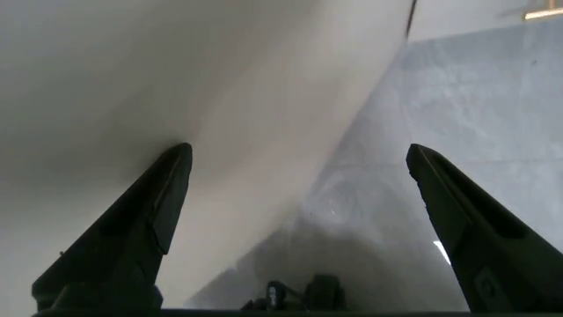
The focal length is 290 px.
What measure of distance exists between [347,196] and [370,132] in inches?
5.86

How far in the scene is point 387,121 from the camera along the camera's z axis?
598 millimetres

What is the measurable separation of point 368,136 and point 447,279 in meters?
0.34

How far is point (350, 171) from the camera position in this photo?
633 millimetres

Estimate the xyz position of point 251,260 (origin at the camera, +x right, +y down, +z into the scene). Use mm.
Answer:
(-75, 264, 743)

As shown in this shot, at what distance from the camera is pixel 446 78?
552 mm

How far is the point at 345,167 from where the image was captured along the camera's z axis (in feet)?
2.09

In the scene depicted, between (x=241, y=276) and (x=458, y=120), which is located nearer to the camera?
(x=458, y=120)

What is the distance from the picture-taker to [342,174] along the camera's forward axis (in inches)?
25.19

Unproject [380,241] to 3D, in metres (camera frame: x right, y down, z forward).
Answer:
(0.217, 0.181, 0.620)

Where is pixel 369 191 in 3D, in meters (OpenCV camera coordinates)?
(0.193, 0.072, 0.620)

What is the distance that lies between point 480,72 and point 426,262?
38.7 cm

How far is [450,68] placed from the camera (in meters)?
0.55

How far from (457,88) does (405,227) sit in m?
0.29

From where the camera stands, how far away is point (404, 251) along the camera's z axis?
605 mm

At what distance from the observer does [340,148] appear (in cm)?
63.9

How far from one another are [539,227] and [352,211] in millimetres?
352

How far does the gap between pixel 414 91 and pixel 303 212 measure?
0.36 metres

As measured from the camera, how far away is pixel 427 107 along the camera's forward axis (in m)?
0.57
